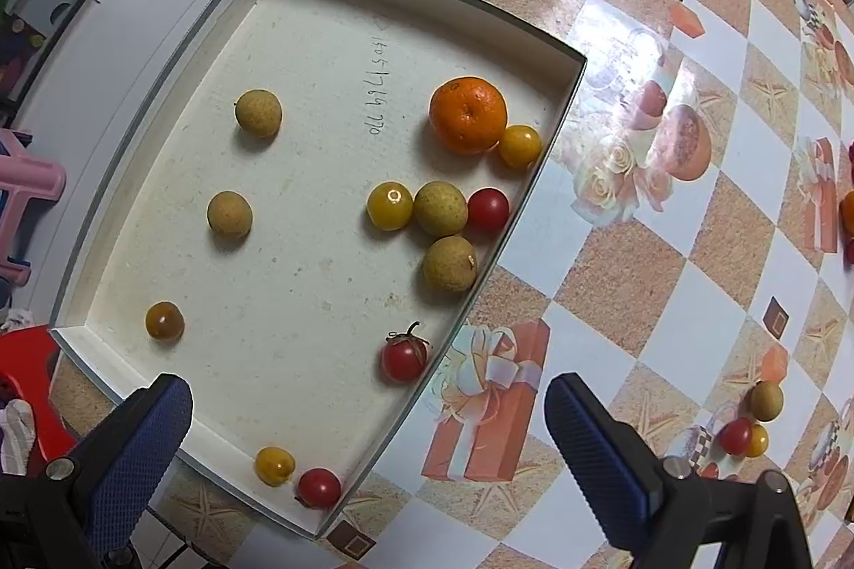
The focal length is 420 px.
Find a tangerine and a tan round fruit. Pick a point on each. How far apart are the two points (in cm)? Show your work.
Tangerine: at (466, 107), depth ≈ 18.5 cm
Tan round fruit: at (439, 213), depth ≈ 19.5 cm
Difference across the image ≈ 5.1 cm
Depth difference = 19.5 − 18.5 = 1.0 cm
Straight-line distance = √(difference across the image² + depth difference²) = √(5.1² + 1.0²) = 5.2 cm
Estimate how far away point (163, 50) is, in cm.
92.3
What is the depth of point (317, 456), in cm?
21.9
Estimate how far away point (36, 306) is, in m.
0.946
